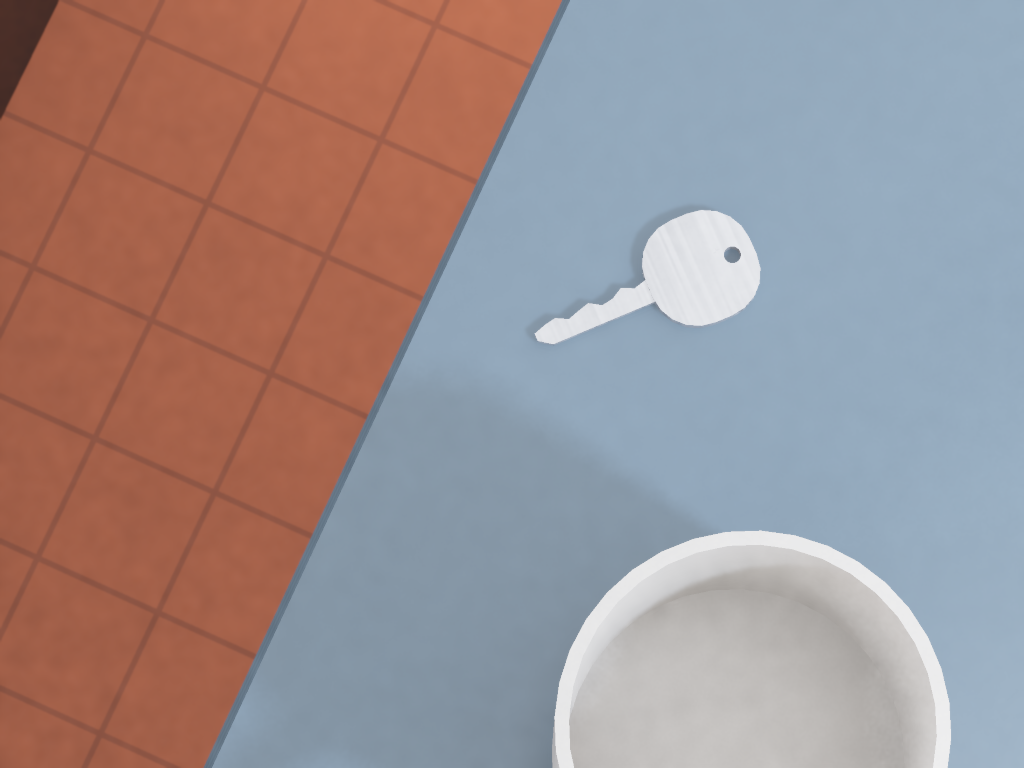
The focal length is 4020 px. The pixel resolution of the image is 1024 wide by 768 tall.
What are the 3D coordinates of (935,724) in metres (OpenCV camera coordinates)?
(0.089, 0.071, 0.844)

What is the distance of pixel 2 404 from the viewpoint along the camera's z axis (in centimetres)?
166.6

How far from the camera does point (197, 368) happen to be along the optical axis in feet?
5.47

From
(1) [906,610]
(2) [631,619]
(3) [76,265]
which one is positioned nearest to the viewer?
(1) [906,610]

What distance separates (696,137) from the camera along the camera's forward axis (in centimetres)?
94.4

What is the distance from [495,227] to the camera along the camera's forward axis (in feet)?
3.08

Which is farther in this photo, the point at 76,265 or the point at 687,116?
the point at 76,265

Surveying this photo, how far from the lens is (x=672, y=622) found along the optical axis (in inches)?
36.18

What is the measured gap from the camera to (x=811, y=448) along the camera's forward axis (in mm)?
930

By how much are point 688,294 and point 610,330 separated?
0.02 m

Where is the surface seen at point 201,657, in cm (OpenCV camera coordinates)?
(-12.7, 11.2, 164.7)

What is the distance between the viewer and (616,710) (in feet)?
3.00

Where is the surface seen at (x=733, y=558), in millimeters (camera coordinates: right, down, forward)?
(48, 38, 869)

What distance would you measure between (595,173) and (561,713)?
15.5cm

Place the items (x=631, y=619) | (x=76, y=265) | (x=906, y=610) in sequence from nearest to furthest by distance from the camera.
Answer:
1. (x=906, y=610)
2. (x=631, y=619)
3. (x=76, y=265)

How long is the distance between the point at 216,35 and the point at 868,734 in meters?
0.84

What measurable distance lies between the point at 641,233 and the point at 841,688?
0.381 feet

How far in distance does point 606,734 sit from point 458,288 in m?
0.11

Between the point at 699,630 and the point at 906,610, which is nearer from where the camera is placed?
the point at 906,610

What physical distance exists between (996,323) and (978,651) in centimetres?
7.7

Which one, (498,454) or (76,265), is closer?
(498,454)

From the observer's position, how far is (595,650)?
2.925 feet

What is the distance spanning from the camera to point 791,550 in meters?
0.85
